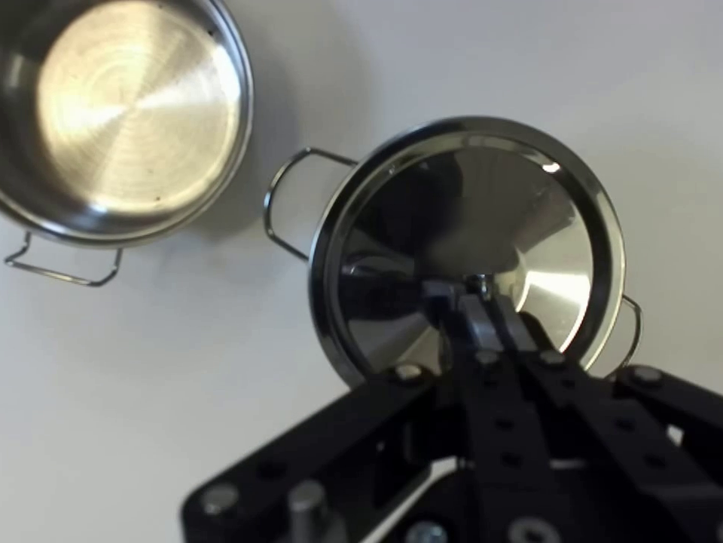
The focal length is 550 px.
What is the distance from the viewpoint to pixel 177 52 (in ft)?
0.70

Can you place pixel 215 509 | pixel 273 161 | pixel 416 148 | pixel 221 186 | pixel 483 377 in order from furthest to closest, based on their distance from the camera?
pixel 273 161, pixel 221 186, pixel 416 148, pixel 483 377, pixel 215 509

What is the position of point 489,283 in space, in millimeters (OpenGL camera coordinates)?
(40, -4, -173)

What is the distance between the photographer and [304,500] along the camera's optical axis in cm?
8.7

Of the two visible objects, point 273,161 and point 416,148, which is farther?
point 273,161

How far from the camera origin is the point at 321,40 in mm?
219

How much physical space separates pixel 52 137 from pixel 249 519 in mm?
187

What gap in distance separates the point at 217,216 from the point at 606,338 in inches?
6.09

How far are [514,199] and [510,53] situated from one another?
8.7 cm

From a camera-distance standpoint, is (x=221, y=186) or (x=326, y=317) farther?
(x=221, y=186)

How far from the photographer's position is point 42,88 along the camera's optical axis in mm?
211

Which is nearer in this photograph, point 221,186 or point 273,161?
point 221,186

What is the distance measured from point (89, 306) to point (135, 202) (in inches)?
1.94

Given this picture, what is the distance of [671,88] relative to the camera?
0.760ft

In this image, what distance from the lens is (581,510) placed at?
0.08 metres

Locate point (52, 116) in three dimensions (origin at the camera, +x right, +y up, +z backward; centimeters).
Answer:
(-11.6, 5.8, -21.3)

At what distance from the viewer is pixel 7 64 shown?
20.0 centimetres

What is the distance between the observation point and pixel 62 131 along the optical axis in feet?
0.70

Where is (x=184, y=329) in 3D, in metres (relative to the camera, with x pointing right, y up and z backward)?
(-0.074, -0.024, -0.236)

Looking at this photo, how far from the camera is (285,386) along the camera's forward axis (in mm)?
243

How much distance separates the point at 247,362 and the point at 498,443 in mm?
165

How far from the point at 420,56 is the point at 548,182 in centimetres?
8.5

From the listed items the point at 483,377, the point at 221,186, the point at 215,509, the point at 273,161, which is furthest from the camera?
the point at 273,161
